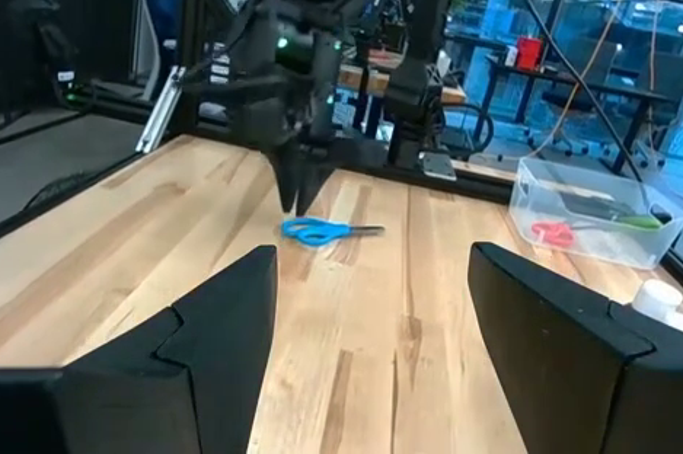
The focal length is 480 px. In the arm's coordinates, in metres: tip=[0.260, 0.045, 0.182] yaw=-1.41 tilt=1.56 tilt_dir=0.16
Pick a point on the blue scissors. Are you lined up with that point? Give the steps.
Blue scissors: pixel (310, 230)
Spot straight below the gripper: below the picture
Error right in the picture ≈ -0.019 m
Error up in the picture ≈ 0.392 m
Picture right, in the arm's axes = (cos(yaw), sin(yaw)) = (cos(-1.41), sin(-1.41)) = (0.160, -0.987)
Picture up, in the arm's axes = (-sin(yaw), cos(yaw)) = (0.987, 0.160)
Move = error right * picture right + error up * picture up = -0.019 * (0.160, -0.987) + 0.392 * (0.987, 0.160) = (0.384, 0.081) m
Target = tip + move = (0.260, 0.045) + (0.384, 0.081) = (0.644, 0.126) m
Length of the move = sqrt(0.384^2 + 0.081^2) = 0.392 m
Lined up (within 0.02 m)? 0.392 >= 0.02, so no
